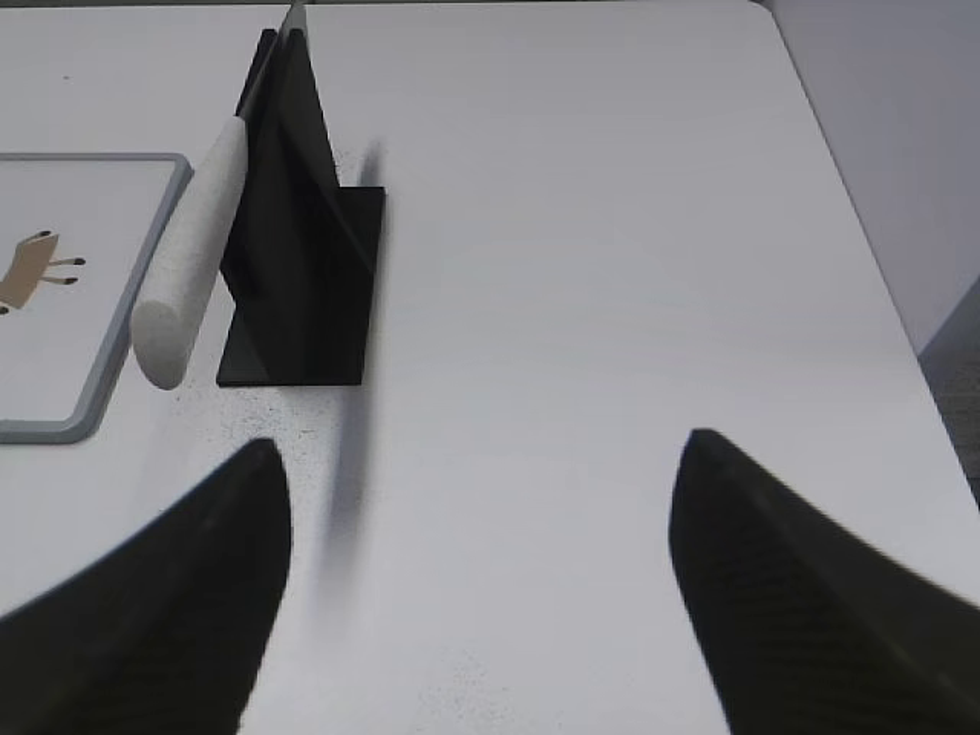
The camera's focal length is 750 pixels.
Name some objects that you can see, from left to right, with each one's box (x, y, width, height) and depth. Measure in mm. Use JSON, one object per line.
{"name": "white tray", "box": [0, 155, 190, 288], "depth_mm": 465}
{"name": "white cylinder", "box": [130, 116, 118, 273], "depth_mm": 254}
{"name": "black stand", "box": [217, 29, 167, 358], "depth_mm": 386}

